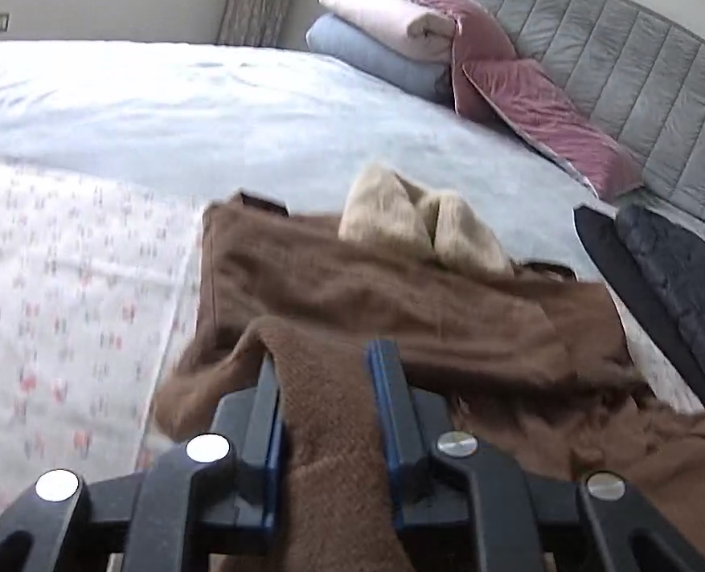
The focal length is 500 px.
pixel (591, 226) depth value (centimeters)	89.2
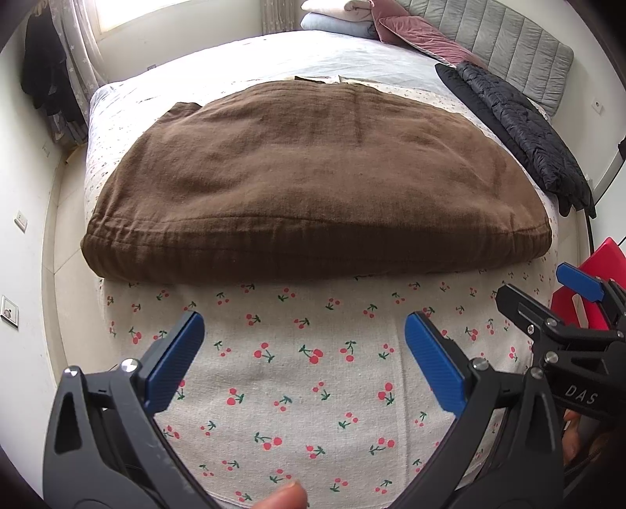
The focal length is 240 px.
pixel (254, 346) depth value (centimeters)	17.1
